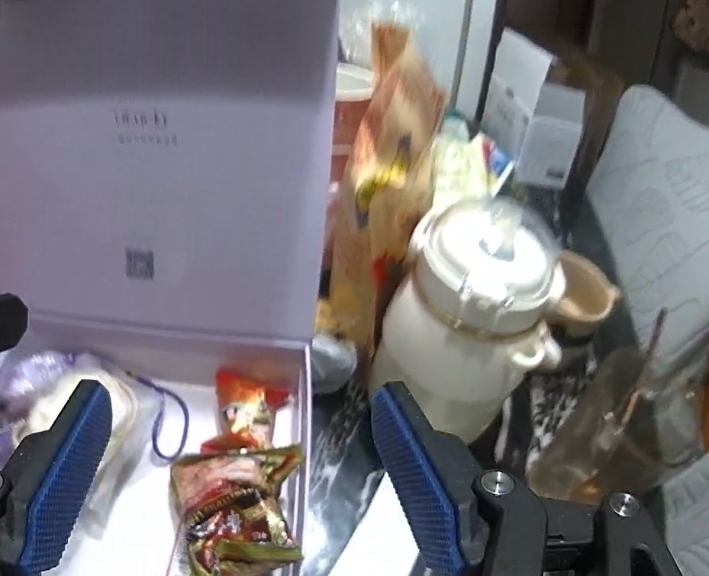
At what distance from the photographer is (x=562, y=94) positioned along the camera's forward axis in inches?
22.28

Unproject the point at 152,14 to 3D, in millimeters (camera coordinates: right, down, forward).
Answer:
(-108, -158, 218)

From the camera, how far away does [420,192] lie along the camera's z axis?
0.863 ft

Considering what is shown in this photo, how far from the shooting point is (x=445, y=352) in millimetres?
247

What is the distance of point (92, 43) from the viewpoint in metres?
0.22

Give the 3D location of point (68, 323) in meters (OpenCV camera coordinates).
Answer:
(-0.188, 0.026, 0.270)

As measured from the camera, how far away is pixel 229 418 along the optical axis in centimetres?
27.2

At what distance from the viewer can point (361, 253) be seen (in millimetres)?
284

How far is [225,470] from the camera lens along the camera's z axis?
21.9 centimetres

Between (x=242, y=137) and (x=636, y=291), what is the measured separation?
1.636 ft

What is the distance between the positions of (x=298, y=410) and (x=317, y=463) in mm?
40

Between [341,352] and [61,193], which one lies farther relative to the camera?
[341,352]

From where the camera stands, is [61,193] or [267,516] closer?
[267,516]

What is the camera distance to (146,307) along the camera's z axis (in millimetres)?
274

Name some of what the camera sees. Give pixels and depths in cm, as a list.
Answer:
- lavender box (298, 504): 23.0 cm

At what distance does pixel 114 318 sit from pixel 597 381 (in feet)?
1.00

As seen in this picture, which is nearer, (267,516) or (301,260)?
(267,516)

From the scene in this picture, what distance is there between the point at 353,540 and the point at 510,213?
0.20m
